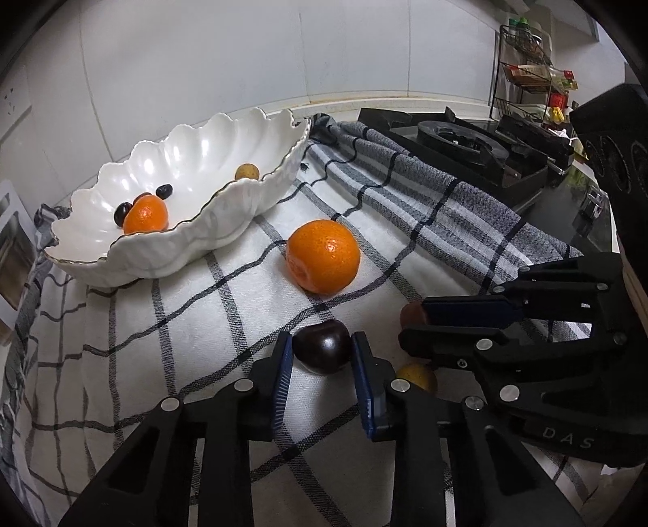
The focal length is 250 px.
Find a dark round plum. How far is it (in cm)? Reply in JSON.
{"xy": [322, 346], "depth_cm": 11.2}
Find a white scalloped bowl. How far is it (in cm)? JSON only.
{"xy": [210, 207], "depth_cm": 11.7}
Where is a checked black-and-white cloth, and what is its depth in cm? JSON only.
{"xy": [169, 344], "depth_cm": 13.7}
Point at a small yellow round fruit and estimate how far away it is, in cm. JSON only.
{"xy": [421, 375], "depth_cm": 10.4}
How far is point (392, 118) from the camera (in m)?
0.247
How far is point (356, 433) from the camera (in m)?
0.103
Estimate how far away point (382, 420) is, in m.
0.067
